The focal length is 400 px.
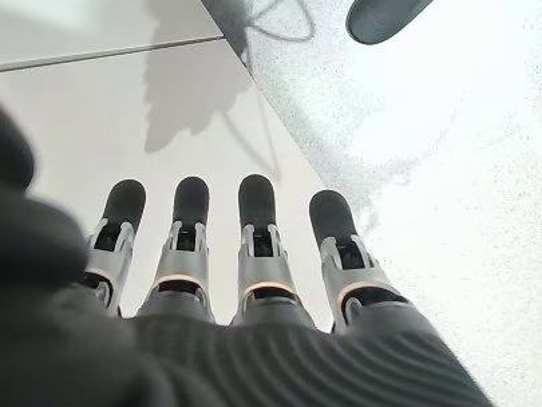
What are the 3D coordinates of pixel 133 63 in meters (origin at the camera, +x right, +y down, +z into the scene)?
(-0.083, -0.086, 0.230)

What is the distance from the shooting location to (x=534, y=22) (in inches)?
18.29

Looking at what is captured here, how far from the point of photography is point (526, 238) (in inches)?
21.23

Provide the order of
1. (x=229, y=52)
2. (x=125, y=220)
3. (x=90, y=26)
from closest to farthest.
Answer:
(x=125, y=220) → (x=90, y=26) → (x=229, y=52)

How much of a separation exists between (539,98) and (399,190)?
0.549ft

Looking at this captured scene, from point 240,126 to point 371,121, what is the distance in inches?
9.08

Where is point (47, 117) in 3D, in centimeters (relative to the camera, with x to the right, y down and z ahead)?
(-9.1, -3.6, 14.8)

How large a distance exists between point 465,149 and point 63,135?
47.3 centimetres

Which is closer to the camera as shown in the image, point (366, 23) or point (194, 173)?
point (194, 173)

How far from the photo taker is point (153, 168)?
19.9cm

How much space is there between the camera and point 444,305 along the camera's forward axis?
0.579m

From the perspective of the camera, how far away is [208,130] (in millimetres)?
278

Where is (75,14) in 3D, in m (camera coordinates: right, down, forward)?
(-0.106, -0.104, 0.200)

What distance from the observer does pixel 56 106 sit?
0.514 ft

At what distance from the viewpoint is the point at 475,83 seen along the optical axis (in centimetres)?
48.9

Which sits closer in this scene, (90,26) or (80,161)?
(80,161)

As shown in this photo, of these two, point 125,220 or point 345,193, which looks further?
point 345,193

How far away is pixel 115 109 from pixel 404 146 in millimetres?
402

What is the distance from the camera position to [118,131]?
0.613 feet

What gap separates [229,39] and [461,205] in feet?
1.140

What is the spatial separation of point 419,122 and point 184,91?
0.328 metres

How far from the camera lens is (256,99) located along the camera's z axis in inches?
16.15

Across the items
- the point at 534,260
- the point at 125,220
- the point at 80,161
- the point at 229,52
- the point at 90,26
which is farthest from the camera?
the point at 534,260
